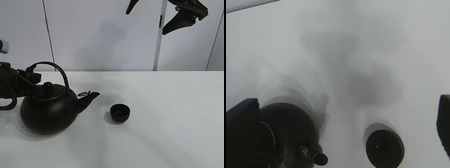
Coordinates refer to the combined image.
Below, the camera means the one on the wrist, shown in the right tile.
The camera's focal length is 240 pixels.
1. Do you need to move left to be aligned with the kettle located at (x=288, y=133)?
yes
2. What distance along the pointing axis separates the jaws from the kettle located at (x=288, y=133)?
approximately 159 millimeters
